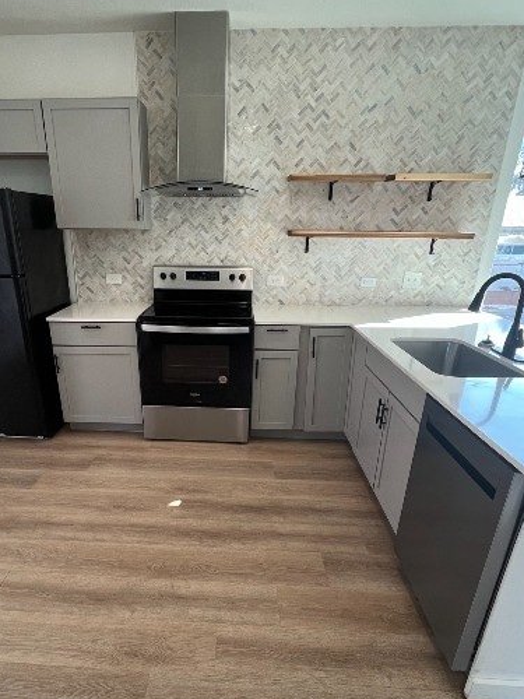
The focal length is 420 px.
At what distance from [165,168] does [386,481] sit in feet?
8.50

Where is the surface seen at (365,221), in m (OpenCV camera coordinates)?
(0.72, -0.90, 3.33)

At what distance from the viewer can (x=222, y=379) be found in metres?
2.87

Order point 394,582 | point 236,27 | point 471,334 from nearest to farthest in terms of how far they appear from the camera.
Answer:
point 394,582, point 471,334, point 236,27

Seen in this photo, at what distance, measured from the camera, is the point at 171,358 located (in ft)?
9.32

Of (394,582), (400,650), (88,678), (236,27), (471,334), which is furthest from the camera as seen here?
(236,27)

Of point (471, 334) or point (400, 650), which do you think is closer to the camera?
point (400, 650)

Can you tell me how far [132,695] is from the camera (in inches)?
49.2

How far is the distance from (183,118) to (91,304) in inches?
57.3

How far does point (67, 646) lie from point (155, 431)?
64.9 inches

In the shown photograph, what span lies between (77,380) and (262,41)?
2612mm

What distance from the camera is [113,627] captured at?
1486 mm

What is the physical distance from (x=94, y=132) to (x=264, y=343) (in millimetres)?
1757

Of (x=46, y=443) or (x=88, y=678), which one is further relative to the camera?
(x=46, y=443)

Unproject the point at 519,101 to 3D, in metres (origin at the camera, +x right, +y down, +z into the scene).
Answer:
(1.67, -1.60, 3.27)

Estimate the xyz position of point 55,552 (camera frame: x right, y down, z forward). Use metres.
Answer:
(-1.01, 1.00, 1.84)

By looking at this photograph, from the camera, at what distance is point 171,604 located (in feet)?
5.30

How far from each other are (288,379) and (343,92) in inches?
77.6

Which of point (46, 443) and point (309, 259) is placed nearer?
point (46, 443)

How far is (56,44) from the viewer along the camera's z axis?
9.92ft

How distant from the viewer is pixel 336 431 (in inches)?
122

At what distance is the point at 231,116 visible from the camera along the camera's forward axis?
3.16 meters

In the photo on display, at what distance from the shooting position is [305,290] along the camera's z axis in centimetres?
344
